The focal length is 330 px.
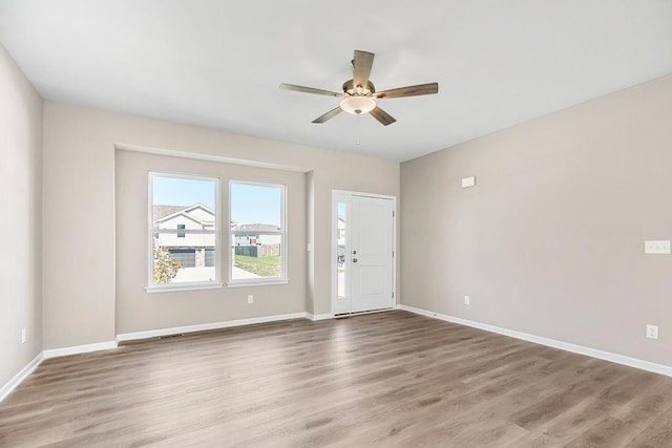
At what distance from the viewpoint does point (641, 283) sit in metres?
3.25

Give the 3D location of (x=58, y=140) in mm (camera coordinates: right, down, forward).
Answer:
(-3081, -932, 3688)

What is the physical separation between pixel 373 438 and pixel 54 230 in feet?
12.7

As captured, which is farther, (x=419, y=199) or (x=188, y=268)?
(x=419, y=199)

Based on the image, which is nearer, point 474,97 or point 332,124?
point 474,97

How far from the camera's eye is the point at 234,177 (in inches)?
198

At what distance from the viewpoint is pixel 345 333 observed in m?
4.57

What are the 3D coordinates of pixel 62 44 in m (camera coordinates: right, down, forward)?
(-2.15, -1.41, 2.61)

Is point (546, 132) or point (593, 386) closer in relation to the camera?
point (593, 386)

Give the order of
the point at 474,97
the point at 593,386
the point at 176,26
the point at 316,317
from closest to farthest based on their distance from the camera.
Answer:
the point at 176,26
the point at 593,386
the point at 474,97
the point at 316,317

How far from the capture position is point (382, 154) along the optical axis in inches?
229

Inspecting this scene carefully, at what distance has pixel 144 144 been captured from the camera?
4.14 meters

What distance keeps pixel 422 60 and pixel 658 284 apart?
306cm

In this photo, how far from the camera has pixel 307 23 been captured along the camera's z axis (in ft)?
7.75

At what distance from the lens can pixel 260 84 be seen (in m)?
3.26

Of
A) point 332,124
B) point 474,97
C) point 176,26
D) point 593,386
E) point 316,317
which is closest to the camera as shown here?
point 176,26

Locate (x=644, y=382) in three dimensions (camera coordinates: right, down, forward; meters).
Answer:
(2.71, 1.39, 2.92)

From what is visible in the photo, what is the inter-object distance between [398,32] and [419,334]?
3.65 metres

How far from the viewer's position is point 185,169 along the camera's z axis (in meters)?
4.66

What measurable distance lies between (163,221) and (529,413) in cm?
456

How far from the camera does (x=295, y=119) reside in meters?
4.16

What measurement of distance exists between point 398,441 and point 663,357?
2838 millimetres

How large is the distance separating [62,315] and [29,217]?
114cm
